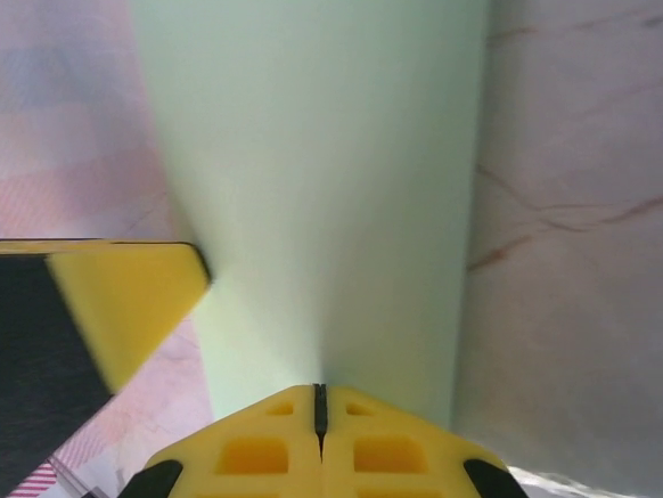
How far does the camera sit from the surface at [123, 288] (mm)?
~105 mm.
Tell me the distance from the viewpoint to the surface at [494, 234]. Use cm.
~7.1 cm.
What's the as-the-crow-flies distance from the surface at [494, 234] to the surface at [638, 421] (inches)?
~1.3 in.
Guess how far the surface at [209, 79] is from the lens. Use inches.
~3.9 in.
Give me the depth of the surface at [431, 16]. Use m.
~0.064 m.
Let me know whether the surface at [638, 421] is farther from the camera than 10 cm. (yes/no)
No.
